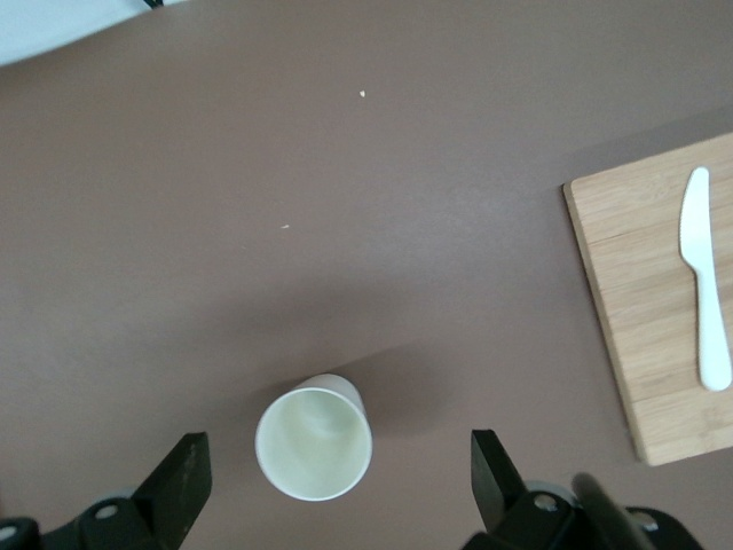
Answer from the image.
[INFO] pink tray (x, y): Not visible
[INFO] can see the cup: Yes
